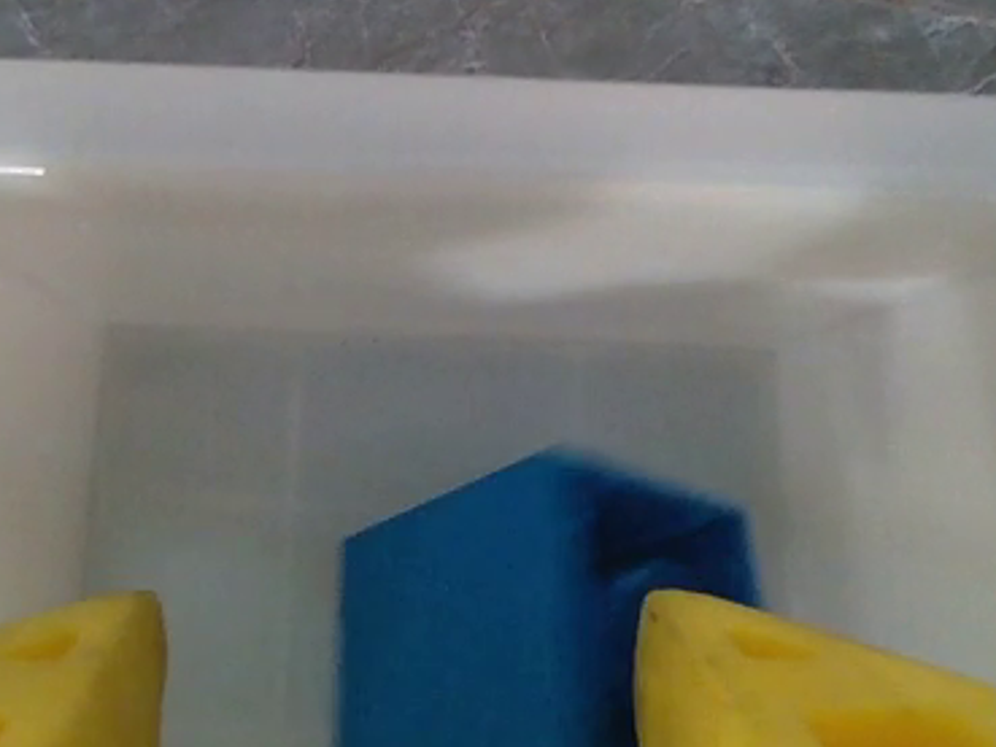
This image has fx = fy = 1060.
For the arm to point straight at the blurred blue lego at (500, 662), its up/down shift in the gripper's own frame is 0.017m down.
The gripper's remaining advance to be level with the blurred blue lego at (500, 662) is 0.013m.
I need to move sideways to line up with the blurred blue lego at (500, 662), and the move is 0.010m right.
